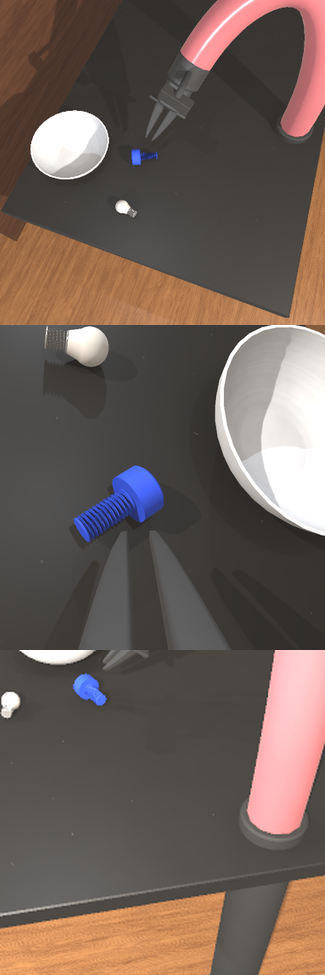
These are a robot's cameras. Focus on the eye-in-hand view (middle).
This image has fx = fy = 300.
**Lateral shift needed to align the end effector with the bowl @ x=283, y=423 in centimeters?**
15.4 right

**Could you tell me how far to the left or right the bolt @ x=124, y=502 is from the fingers in centimeters?**
0.6 left

**Is the bulb @ x=80, y=344 on the left or right of the gripper as seen in the photo?**
left

**Along the tool's pointing axis, how far past the tip is the bolt @ x=124, y=502 in centimeters?**
5.0

**Up or down from the gripper's aim in the wrist cam: how far to the bowl @ x=283, y=423 in centimeters?**
2.3 up

**Along the approach direction, how far must the gripper still advance to reach the bowl @ x=283, y=423 in centimeters?**
15.9

**Along the gripper's forward direction, how far do the fingertips have left to the bulb @ x=80, y=344 in centimeters?**
12.2

